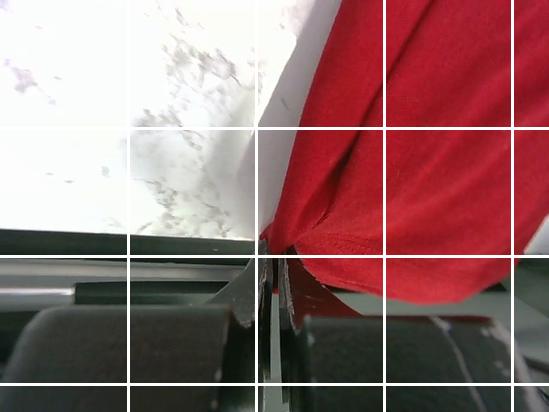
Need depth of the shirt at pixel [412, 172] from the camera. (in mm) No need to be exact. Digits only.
147
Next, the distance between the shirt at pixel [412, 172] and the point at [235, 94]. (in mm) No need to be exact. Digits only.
82
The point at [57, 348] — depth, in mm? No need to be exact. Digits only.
32
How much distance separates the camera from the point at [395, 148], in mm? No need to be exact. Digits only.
140
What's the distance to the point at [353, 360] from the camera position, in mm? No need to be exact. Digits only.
31
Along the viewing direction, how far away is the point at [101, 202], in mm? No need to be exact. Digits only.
127
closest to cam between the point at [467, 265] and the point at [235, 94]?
point at [235, 94]
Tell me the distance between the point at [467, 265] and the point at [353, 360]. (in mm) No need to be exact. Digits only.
190
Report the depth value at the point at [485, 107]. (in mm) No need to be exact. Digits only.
143
